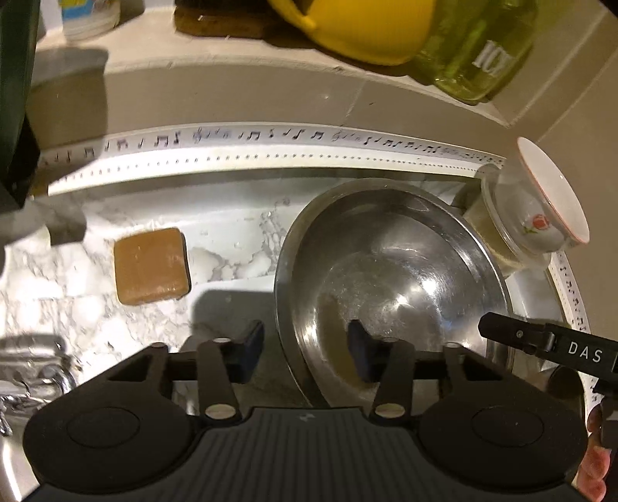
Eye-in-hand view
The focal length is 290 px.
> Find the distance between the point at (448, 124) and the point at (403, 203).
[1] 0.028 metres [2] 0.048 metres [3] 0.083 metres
3
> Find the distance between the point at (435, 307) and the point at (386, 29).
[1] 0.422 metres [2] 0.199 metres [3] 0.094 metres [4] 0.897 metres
2
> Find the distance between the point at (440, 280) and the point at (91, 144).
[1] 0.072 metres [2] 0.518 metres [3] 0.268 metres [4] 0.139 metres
3
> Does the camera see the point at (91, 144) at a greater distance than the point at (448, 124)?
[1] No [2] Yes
1
